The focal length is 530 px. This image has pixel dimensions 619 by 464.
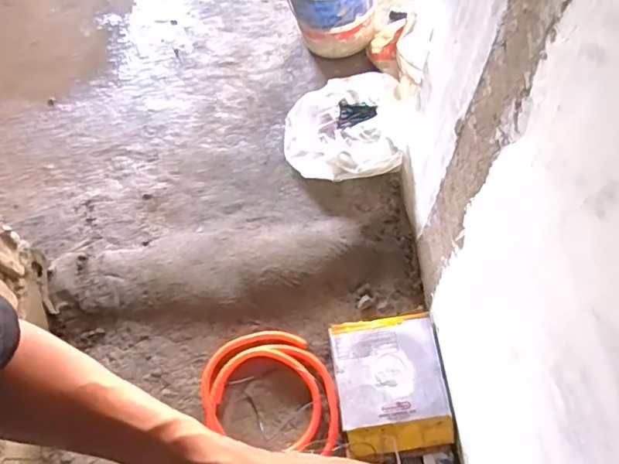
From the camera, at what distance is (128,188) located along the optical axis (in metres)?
1.564

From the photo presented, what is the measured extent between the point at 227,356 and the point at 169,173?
23.33 inches

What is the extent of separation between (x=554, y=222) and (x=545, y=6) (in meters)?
0.245

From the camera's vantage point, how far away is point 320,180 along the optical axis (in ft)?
5.002

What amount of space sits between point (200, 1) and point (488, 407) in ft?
5.020

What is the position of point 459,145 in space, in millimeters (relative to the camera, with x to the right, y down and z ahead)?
(264, -152, 931)

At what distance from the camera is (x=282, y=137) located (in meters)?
1.578

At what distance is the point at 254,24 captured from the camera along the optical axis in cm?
172.7

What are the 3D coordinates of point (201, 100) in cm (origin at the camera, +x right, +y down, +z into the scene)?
(-34.2, -41.6, 167.3)

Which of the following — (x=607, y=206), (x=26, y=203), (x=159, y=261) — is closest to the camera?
(x=607, y=206)

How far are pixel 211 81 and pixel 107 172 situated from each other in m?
0.435

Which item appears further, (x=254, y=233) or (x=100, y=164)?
(x=100, y=164)

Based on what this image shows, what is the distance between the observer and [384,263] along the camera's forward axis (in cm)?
138.2

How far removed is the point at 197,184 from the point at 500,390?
0.978 meters

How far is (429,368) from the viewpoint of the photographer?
1234 millimetres

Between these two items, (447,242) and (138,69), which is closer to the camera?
(447,242)

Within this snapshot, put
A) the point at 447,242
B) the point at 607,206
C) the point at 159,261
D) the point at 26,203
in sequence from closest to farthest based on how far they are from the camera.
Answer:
the point at 607,206, the point at 447,242, the point at 159,261, the point at 26,203

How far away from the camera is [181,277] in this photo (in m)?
1.400

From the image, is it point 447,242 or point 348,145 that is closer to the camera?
point 447,242

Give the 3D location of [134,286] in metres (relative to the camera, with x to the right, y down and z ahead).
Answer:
(-0.464, 0.145, 1.397)

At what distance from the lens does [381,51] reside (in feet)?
5.058

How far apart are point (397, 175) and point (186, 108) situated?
70.4 centimetres

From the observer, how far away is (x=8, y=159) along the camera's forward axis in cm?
163.6
